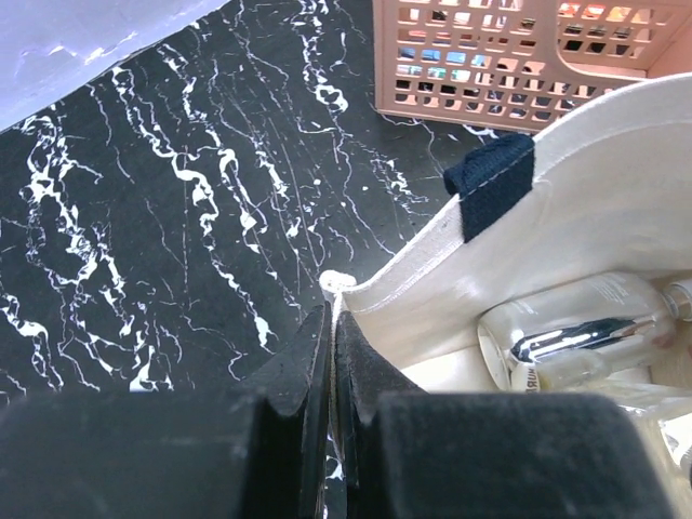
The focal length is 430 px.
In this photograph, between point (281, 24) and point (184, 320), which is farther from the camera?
point (281, 24)

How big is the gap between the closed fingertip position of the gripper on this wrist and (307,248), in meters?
0.268

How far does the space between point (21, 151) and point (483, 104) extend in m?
0.502

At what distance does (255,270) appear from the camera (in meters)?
0.414

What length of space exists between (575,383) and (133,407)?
1.111 ft

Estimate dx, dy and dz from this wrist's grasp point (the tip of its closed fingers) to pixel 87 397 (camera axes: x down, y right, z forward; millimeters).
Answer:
(-8, -18, -116)

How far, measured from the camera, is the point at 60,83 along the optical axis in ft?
1.587

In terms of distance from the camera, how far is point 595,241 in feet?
0.984

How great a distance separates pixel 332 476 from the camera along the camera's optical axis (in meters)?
0.364

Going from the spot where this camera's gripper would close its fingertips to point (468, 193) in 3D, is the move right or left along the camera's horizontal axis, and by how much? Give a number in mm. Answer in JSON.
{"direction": "right", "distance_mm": 49}

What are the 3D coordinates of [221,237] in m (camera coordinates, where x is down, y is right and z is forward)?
(-0.025, -0.117, 0.425)

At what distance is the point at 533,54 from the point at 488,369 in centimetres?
25.0

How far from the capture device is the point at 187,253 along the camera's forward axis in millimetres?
425

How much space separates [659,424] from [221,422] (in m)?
0.246

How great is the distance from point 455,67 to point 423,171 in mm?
100

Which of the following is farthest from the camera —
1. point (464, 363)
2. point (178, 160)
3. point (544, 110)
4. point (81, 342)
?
point (178, 160)

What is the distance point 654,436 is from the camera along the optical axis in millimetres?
203

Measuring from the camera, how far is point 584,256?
1.005 feet

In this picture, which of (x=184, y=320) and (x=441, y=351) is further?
(x=184, y=320)

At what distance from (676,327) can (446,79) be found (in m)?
0.266

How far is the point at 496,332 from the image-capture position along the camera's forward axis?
31.6 cm

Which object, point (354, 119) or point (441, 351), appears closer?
point (441, 351)

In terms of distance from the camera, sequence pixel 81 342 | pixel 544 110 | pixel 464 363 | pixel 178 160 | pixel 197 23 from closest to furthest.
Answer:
pixel 464 363 < pixel 544 110 < pixel 81 342 < pixel 178 160 < pixel 197 23

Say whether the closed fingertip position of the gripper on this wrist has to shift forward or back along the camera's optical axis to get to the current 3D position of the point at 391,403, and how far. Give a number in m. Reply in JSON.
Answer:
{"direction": "back", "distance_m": 0.116}

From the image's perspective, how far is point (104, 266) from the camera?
43.1 cm

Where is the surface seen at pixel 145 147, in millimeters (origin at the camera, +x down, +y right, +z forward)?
(-125, -210, 459)

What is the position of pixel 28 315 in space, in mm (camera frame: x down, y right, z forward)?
(54, -316, 428)
